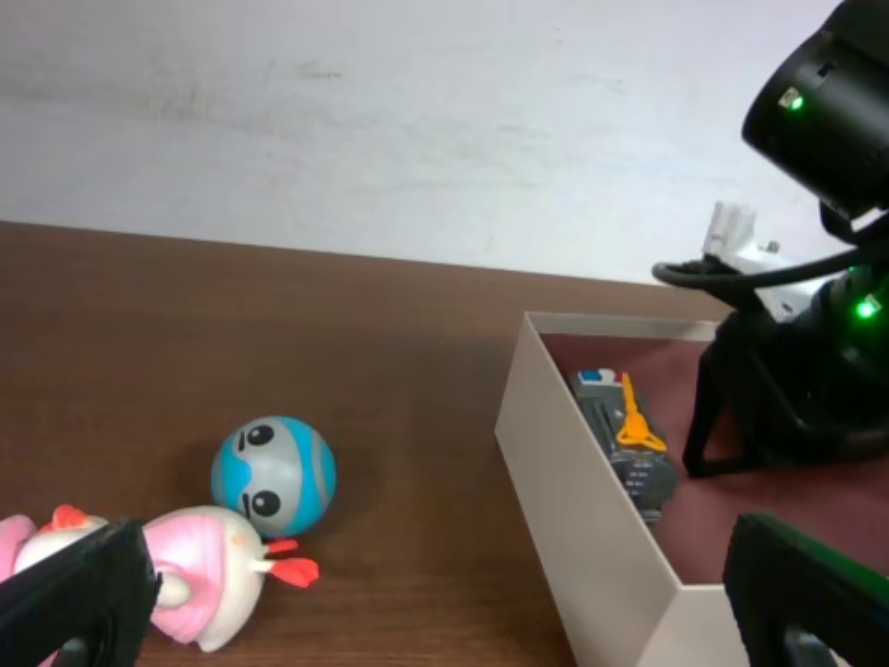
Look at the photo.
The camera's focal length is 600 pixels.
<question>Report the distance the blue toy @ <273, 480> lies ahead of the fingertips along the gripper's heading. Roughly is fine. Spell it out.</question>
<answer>fourteen centimetres</answer>
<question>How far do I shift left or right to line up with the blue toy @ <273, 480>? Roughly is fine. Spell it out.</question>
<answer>eight centimetres left</answer>
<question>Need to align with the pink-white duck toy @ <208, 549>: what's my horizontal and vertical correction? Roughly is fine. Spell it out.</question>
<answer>nine centimetres left / eleven centimetres down</answer>
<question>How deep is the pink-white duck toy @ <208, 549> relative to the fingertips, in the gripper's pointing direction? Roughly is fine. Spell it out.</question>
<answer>ten centimetres</answer>
